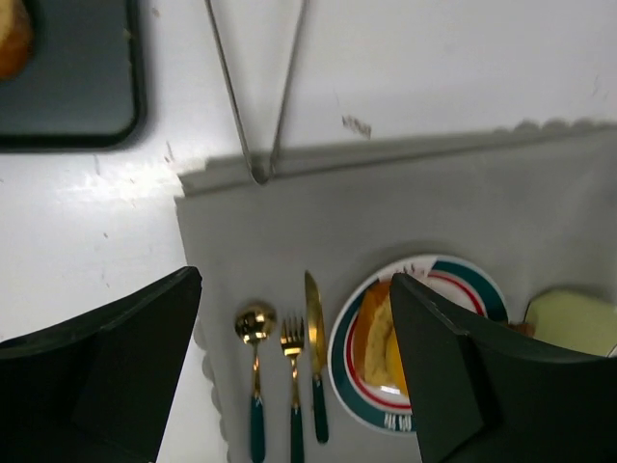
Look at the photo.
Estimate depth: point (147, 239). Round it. 0.35 meters
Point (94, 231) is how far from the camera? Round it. 0.34 meters
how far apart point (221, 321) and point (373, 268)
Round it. 0.16 meters
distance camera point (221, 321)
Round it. 0.36 meters
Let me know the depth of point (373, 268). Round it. 0.38 meters
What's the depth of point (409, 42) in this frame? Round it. 0.35 meters
